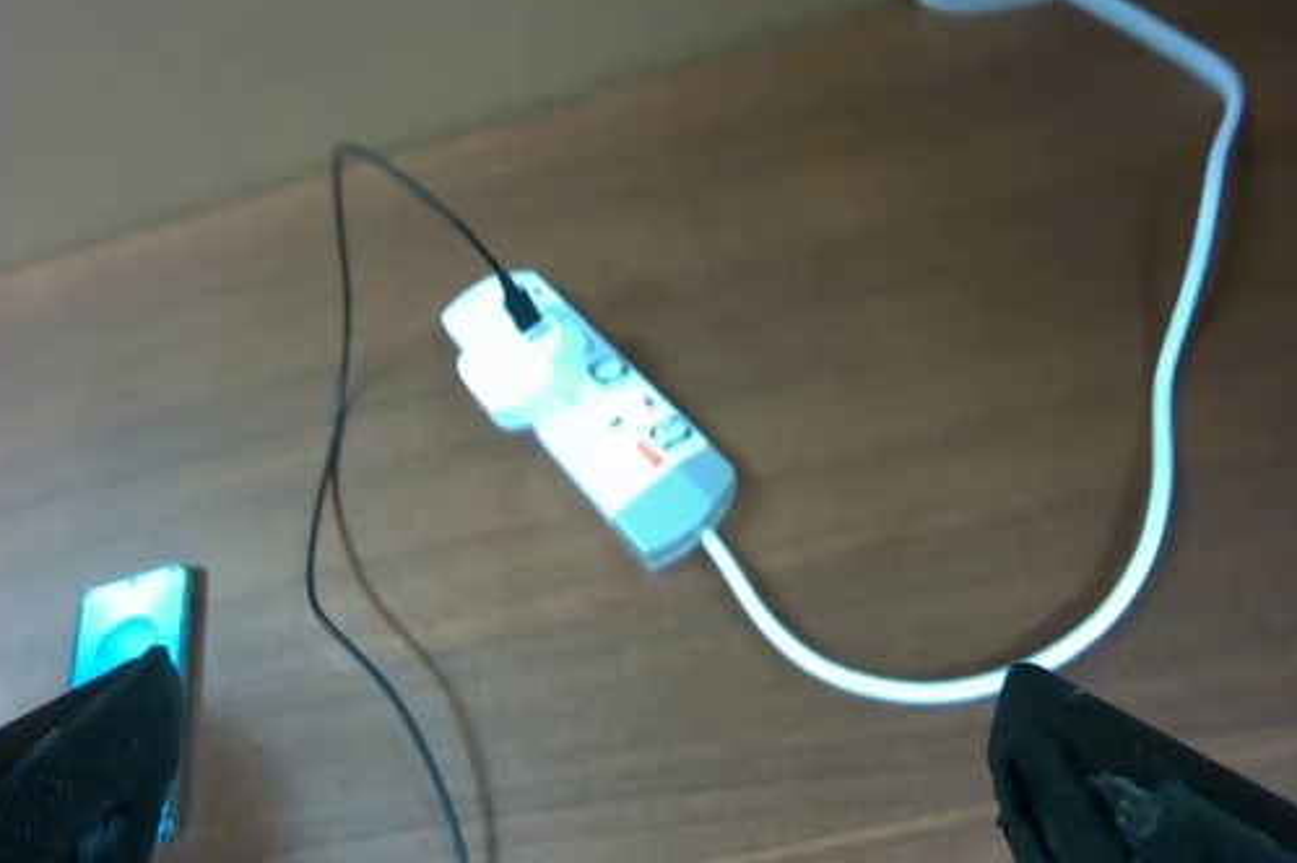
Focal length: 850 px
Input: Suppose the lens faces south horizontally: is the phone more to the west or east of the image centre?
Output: East
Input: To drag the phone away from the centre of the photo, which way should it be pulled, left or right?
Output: Left
